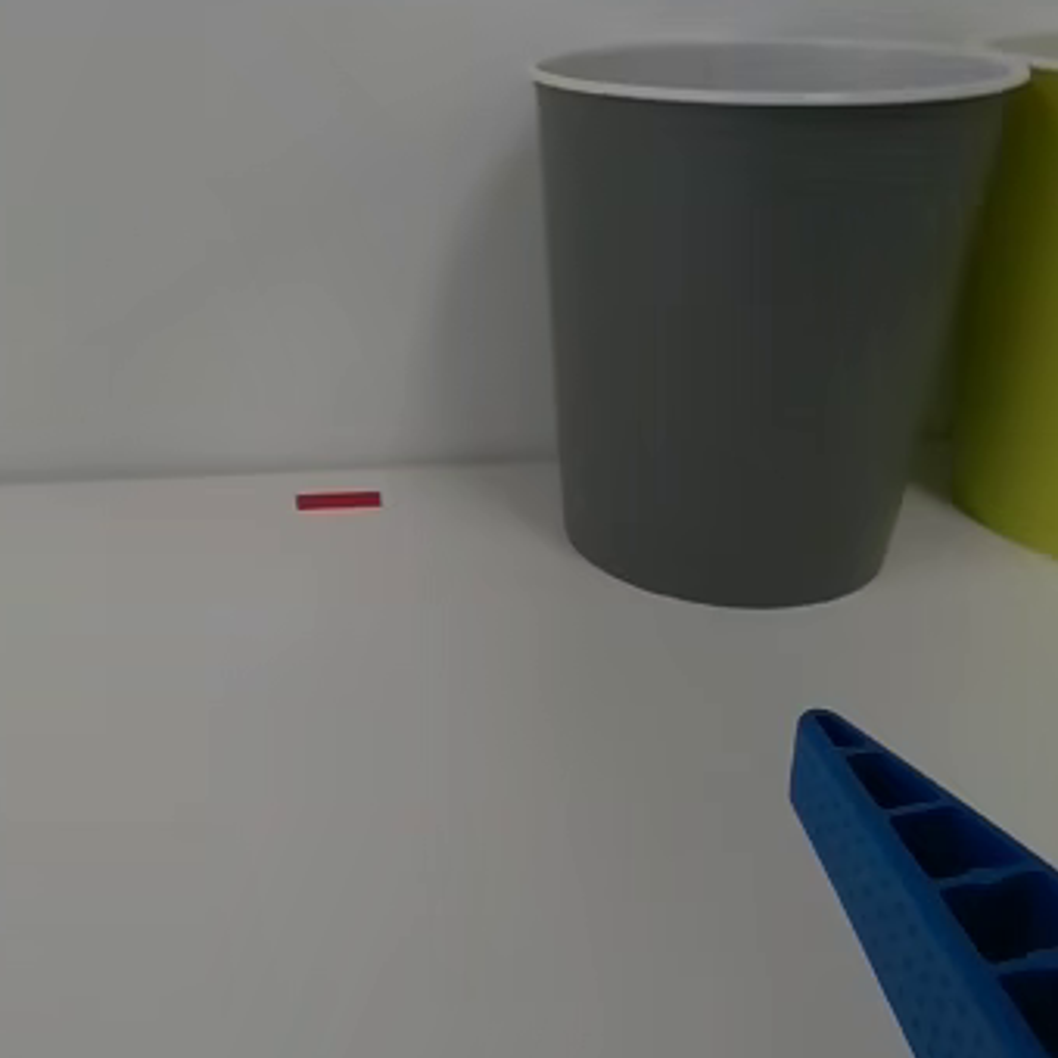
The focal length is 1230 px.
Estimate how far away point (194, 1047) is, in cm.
32.8
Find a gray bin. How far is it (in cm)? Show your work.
Location: (763, 328)
Edges: (552, 323), (950, 323)
Span in pixels = 950 - 552 = 398 px
True span ≈ 16.5 cm
Distance from the camera = focal length × true span / span in pixels = 1230 × 16.5 / 398 = 51.0 cm
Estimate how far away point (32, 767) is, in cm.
44.1
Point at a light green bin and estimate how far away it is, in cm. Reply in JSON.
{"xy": [1050, 297], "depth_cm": 53.8}
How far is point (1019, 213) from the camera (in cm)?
54.4
